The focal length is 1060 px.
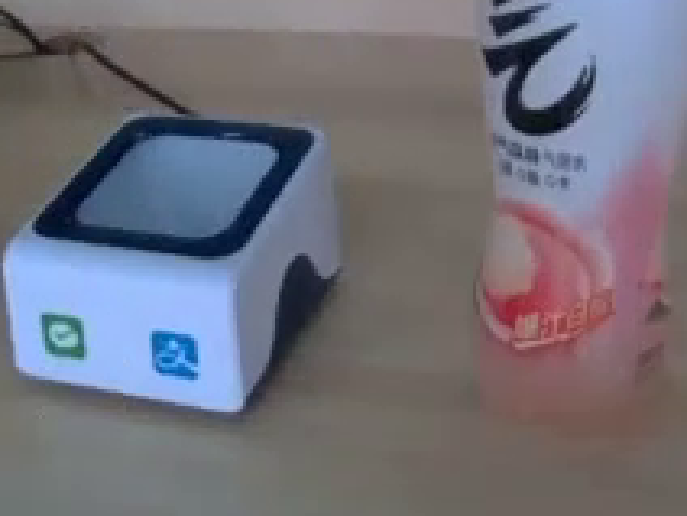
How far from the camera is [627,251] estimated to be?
313mm

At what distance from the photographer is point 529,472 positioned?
34.9 centimetres

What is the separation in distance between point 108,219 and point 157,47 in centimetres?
37.0

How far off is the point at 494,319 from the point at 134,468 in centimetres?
13.1

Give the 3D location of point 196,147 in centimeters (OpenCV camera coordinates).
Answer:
(-5.9, -4.3, 42.5)

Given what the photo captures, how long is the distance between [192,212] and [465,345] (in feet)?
0.38

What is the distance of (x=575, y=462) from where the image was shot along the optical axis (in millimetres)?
352

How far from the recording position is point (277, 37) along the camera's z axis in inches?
29.08

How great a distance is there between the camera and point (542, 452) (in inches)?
14.04

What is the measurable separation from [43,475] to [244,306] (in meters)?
0.09

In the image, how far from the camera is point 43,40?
0.76 m

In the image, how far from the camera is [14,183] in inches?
22.12

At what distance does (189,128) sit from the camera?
432 millimetres

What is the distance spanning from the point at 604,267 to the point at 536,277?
0.067 ft

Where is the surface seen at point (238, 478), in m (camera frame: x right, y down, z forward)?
(-0.035, 0.074, 0.350)

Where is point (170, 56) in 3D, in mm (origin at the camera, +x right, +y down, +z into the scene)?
(-116, -132, 713)

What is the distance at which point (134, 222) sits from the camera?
1.268 ft

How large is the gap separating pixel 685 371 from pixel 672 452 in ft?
0.15
